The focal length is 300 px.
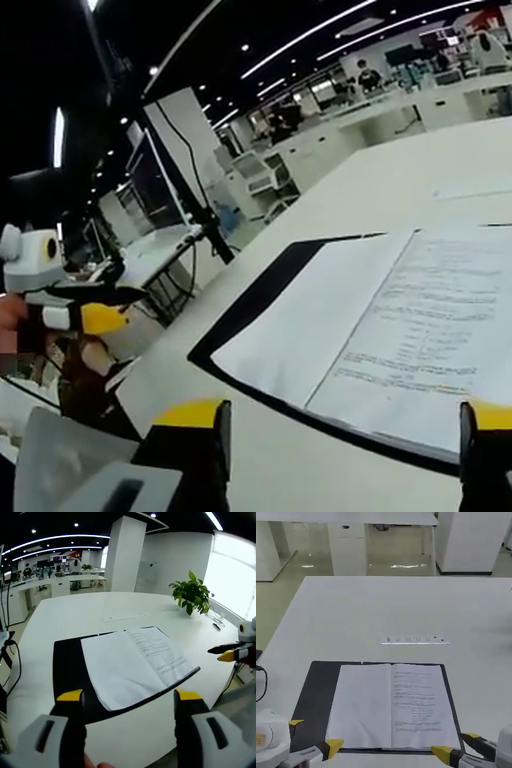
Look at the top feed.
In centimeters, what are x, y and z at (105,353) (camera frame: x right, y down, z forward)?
(-77.9, 45.1, 132.0)

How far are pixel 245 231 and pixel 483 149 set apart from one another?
11.397 feet

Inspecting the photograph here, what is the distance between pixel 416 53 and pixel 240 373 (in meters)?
5.991

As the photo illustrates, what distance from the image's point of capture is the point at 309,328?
0.357 meters

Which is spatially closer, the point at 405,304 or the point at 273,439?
the point at 273,439

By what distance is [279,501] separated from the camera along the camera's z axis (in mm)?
193

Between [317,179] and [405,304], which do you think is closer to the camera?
[405,304]

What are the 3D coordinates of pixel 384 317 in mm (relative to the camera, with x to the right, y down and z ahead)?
(134, 65, 294)

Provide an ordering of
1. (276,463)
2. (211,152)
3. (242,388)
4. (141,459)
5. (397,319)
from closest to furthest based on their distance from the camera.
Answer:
(141,459), (276,463), (397,319), (242,388), (211,152)

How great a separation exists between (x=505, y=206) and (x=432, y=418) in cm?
34.7

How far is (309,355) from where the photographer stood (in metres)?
0.314

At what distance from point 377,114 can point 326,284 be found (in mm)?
2412

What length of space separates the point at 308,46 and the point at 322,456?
6491mm

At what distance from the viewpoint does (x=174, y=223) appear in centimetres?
70.8

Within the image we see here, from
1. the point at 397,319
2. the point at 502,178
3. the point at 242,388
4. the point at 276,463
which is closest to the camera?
the point at 276,463

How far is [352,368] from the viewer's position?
10.26 inches

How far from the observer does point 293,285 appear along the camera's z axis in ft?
1.589

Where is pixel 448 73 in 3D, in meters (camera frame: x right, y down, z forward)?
(2.235, -2.439, 2.778)

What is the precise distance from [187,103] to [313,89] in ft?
8.060

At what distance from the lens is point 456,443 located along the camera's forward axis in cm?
14.0

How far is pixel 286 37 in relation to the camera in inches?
174.73

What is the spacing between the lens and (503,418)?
0.061 m

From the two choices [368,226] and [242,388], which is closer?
[242,388]
